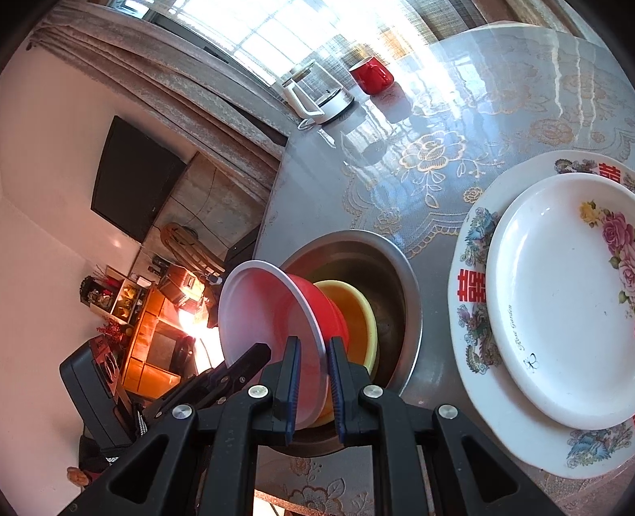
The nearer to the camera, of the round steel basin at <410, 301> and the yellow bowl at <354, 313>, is the round steel basin.
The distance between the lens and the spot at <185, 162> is 125 cm.
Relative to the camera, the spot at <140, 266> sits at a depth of 204 cm.
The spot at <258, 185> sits 129 cm from the camera.
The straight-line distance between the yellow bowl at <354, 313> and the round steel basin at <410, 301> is 5 cm.
